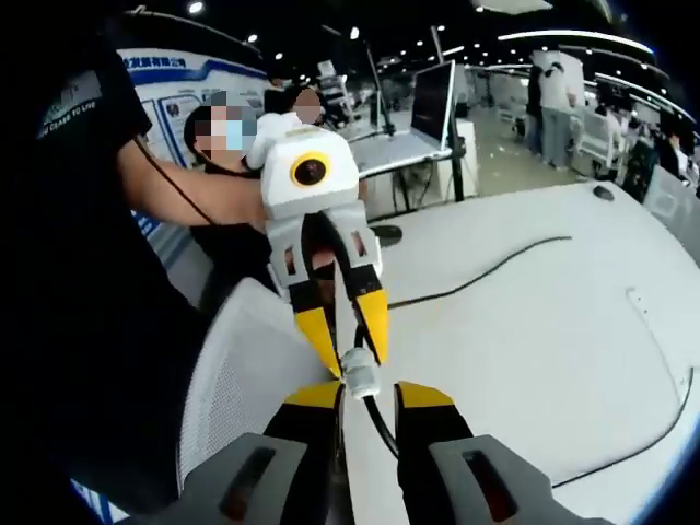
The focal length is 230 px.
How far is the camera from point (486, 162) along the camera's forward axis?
250.4 centimetres

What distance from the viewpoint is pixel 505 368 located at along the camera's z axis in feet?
0.834

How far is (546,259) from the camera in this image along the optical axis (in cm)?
35.8

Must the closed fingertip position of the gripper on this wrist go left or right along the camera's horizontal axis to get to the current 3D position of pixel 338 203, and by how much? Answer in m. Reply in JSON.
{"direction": "left", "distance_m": 0.022}

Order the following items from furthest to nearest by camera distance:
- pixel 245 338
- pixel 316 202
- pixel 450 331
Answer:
pixel 450 331
pixel 245 338
pixel 316 202

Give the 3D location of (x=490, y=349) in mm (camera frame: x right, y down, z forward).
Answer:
(186, 112, 283)

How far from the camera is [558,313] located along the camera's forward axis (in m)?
0.275

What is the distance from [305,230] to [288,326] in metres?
0.218

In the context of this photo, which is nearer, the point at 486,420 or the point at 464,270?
the point at 486,420

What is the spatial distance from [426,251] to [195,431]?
500 mm

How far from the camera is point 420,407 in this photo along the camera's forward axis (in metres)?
0.077

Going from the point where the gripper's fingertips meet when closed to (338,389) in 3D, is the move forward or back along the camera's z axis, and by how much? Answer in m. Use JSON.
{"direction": "back", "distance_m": 0.030}

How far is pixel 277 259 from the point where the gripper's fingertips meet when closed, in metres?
0.106

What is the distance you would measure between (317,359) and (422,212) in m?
0.444

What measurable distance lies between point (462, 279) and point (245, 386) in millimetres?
388

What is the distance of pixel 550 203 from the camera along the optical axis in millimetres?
480

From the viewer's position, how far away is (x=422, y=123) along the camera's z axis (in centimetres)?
58.4

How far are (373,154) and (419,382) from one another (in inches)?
23.06

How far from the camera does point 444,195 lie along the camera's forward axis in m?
1.961

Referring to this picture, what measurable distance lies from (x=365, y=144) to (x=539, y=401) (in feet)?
2.727

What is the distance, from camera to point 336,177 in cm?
15.7

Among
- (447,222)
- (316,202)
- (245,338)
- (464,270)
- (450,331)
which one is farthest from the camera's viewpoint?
(447,222)

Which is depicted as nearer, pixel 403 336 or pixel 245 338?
pixel 245 338

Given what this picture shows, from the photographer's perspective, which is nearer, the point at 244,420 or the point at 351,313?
the point at 244,420

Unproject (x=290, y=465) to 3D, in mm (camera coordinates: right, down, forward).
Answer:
(-19, 51, 43)

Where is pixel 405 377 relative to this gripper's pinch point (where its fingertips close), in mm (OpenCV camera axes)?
(57, 85, 168)

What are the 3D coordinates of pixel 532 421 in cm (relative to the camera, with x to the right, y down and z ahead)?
(21.5, 18.9, 18.4)
